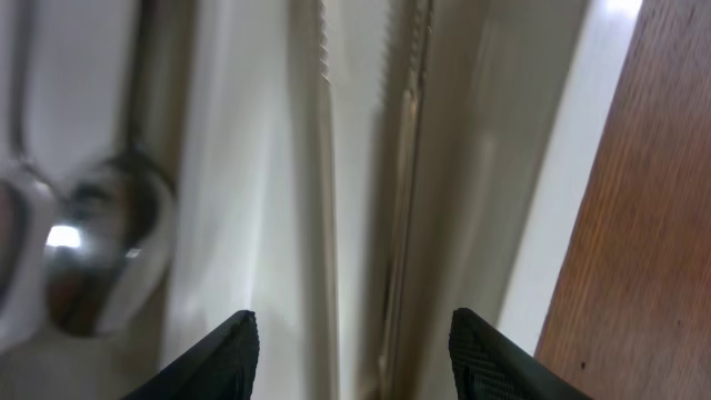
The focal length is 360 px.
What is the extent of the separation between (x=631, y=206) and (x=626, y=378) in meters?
0.094

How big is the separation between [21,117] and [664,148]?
266 millimetres

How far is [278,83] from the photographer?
0.138 m

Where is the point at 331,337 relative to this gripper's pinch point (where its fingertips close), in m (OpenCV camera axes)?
(-0.010, 0.028, 0.067)

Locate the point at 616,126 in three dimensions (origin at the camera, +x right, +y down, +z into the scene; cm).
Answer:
(11.7, -3.4, 16.2)

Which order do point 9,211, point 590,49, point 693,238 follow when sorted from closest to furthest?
point 590,49 → point 9,211 → point 693,238

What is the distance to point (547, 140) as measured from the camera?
10.3cm

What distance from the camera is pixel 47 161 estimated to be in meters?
0.132

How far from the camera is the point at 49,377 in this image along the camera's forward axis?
0.142 meters

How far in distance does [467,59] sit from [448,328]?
0.355 ft

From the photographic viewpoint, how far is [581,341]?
18.2 centimetres

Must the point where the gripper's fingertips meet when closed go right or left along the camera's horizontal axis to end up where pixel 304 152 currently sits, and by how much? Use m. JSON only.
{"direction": "left", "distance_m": 0.020}

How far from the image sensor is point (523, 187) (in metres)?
0.110

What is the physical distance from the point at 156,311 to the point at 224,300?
26 millimetres

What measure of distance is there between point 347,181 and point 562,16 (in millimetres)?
91

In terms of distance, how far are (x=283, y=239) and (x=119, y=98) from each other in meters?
0.081

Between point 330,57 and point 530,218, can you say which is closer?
point 530,218

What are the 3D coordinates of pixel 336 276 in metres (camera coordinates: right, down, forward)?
(-0.009, 0.033, 0.156)

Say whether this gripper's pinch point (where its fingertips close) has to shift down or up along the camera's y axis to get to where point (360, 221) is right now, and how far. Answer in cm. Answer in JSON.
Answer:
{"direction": "up", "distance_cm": 2.5}

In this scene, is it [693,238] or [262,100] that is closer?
[262,100]

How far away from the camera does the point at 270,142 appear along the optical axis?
142 millimetres

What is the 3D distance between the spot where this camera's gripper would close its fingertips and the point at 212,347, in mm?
37

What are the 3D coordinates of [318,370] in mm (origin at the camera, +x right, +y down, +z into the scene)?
(-18, 78, 165)

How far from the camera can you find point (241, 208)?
145 millimetres

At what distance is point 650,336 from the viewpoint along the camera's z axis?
0.186m

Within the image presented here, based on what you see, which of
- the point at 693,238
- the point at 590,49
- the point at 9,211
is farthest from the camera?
the point at 693,238
